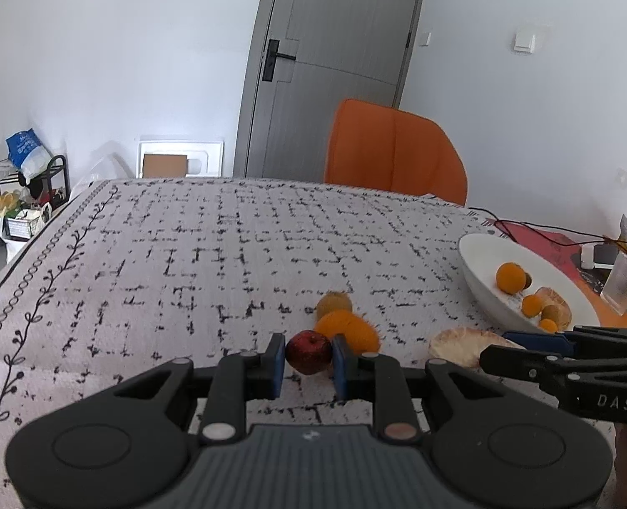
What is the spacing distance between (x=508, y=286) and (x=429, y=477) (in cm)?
32.6

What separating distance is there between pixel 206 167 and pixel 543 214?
155.4 centimetres

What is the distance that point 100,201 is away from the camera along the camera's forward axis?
1.068ft

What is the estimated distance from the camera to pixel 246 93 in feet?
4.623

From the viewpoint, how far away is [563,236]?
0.675 meters

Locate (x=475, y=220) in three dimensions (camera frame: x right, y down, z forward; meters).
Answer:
(0.293, -0.064, 0.505)

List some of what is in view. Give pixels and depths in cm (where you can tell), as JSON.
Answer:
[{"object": "round orange fruit", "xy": [349, 329]}, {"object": "white bowl", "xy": [480, 260], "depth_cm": 33.4}, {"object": "grey door", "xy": [314, 73], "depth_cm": 143.7}, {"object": "white black-patterned tablecloth", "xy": [189, 248], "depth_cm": 27.1}, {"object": "orange chair", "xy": [393, 152], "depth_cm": 80.7}]

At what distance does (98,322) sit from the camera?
172 millimetres

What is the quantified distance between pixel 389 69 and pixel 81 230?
69.23 inches

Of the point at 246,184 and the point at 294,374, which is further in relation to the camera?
the point at 246,184

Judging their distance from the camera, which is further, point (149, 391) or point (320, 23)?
point (320, 23)

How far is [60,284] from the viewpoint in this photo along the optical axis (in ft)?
0.626

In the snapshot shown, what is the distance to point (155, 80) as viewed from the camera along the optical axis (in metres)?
1.237

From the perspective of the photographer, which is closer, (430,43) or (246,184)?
(246,184)

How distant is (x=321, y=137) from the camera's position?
164.2 centimetres

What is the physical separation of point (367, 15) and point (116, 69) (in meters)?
1.353

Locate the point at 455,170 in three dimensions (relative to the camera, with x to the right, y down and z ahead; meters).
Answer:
(0.416, -0.251, 0.822)

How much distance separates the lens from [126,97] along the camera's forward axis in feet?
4.045
